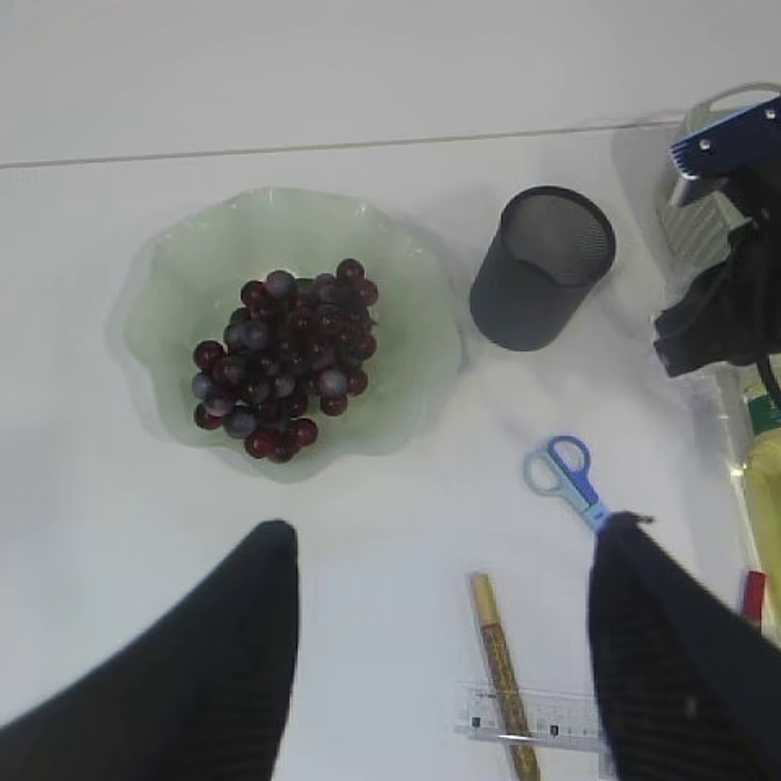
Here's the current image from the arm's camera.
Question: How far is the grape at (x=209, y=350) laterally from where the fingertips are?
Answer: 141 mm left

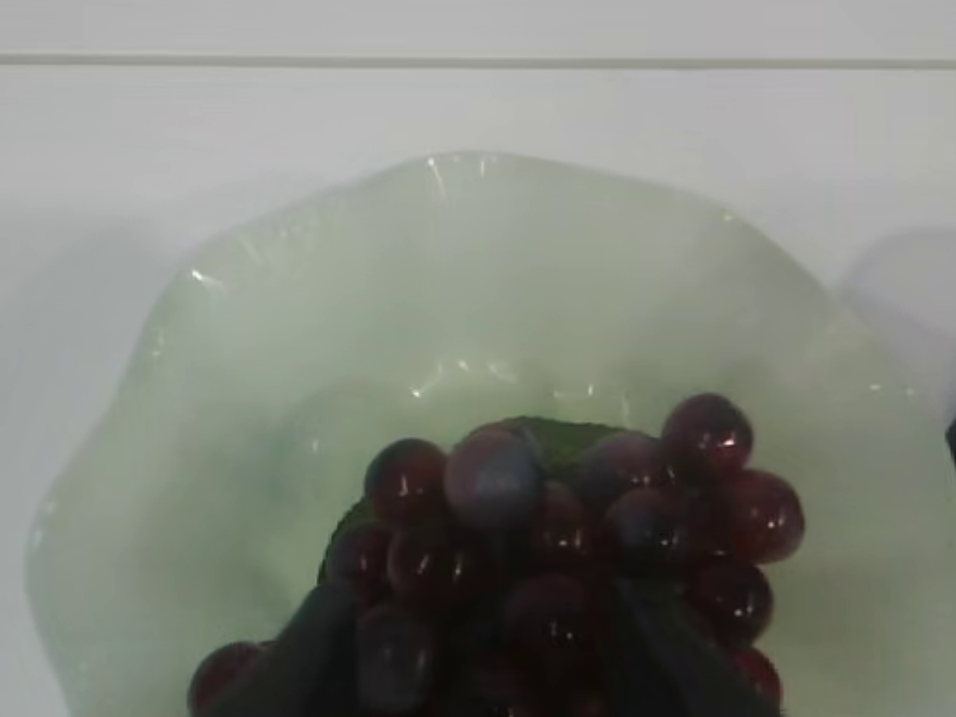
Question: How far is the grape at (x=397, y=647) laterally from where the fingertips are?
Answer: 15 mm left

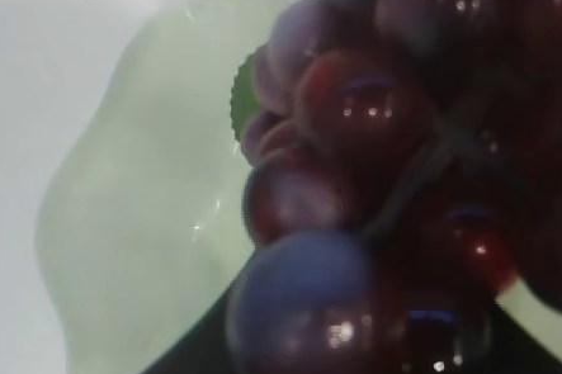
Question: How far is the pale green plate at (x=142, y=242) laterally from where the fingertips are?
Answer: 73 mm left

